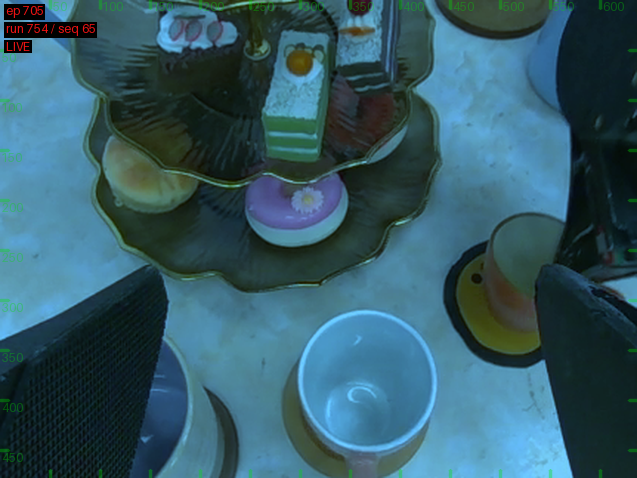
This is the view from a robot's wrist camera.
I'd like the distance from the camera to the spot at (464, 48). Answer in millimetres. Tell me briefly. About 539mm.
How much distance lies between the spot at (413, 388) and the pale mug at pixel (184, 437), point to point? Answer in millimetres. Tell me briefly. Estimated: 125mm.
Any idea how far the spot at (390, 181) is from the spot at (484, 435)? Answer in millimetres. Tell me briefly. 178mm or so.
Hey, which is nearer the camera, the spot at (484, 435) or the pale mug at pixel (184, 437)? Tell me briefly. The pale mug at pixel (184, 437) is nearer the lens.
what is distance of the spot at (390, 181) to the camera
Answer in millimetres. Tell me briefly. About 450mm from the camera.
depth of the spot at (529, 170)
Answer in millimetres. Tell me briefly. The camera is 480mm from the spot at (529, 170).
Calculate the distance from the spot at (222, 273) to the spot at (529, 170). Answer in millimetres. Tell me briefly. Roughly 246mm.
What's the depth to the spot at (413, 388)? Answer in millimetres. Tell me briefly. Roughly 340mm from the viewpoint.
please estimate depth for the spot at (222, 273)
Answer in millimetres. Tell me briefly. Looks like 405mm.
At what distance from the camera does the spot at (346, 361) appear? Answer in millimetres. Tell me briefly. 365mm.
